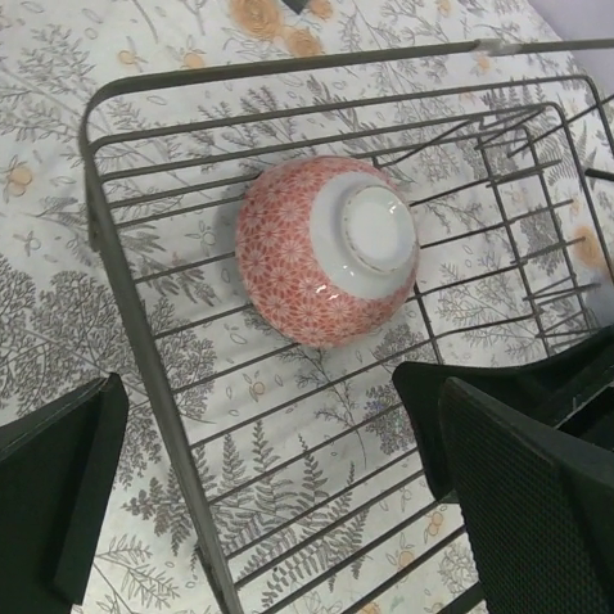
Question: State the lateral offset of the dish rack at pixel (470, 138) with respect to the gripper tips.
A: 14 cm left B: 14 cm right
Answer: B

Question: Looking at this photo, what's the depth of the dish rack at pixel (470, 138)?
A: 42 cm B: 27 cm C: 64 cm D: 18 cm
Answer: A

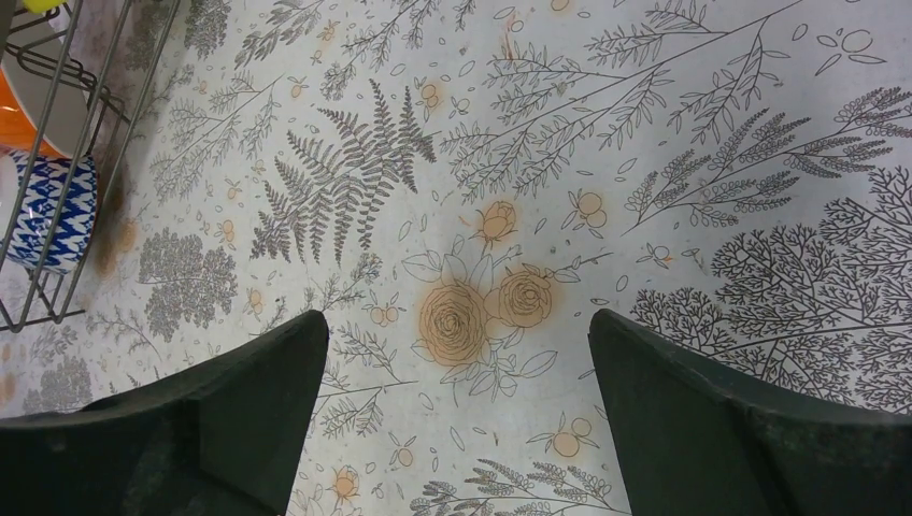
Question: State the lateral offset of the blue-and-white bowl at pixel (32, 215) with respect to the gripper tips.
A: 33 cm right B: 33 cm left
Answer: B

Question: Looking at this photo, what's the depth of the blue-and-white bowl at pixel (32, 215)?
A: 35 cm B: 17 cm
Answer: A

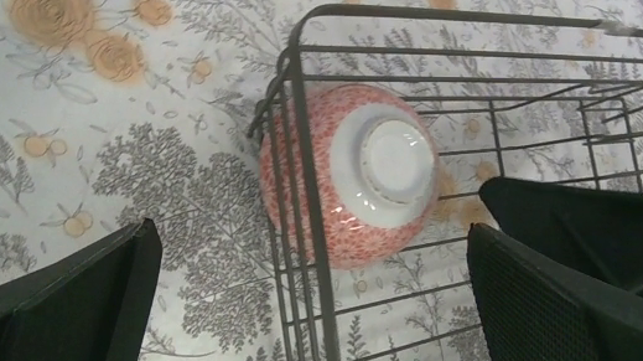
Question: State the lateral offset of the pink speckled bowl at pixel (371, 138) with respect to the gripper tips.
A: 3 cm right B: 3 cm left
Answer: A

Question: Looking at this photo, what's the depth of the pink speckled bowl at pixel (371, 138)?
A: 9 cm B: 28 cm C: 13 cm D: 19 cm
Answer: B

